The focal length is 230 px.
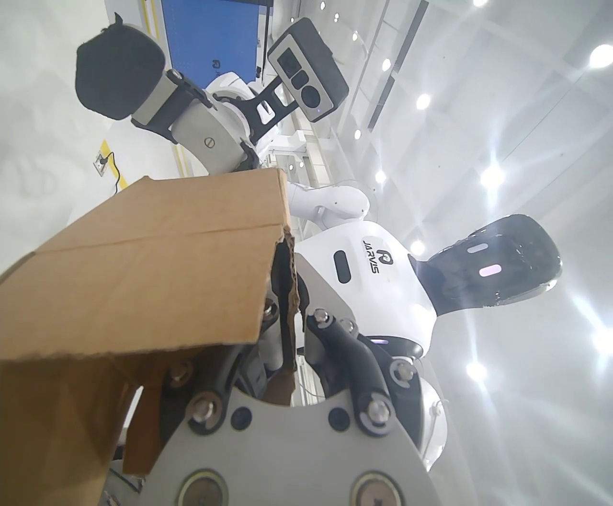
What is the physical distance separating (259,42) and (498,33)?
334.2cm

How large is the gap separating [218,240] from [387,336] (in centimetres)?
37.7

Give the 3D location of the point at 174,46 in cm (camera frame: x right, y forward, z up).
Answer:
(-124.2, 223.3, 220.7)

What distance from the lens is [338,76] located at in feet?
0.586

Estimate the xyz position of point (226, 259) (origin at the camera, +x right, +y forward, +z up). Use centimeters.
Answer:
(-2.0, 6.8, -0.1)

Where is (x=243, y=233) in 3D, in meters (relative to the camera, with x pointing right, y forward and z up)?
(-0.017, 0.078, 0.008)

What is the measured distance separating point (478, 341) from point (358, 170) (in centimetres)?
426.5

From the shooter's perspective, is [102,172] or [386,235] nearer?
[386,235]

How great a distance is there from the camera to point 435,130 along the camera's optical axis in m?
3.884

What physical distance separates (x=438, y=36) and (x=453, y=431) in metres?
6.524

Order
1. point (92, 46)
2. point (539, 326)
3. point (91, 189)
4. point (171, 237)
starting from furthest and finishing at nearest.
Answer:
point (539, 326) → point (91, 189) → point (92, 46) → point (171, 237)

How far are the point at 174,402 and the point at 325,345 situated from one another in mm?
50

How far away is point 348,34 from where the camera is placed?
5005 millimetres

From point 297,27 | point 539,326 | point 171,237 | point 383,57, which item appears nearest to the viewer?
point 171,237

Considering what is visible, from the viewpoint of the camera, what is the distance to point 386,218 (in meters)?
5.017

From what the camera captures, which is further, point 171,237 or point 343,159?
point 343,159

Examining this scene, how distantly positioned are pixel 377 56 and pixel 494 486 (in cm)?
775.5

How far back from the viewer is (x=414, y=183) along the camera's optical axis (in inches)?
172.97

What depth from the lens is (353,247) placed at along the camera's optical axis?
429mm

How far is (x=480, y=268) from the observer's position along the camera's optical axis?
44.2cm

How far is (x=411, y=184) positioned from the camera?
445.3cm

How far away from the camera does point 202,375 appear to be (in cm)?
6.4

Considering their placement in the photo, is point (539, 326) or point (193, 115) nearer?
point (193, 115)
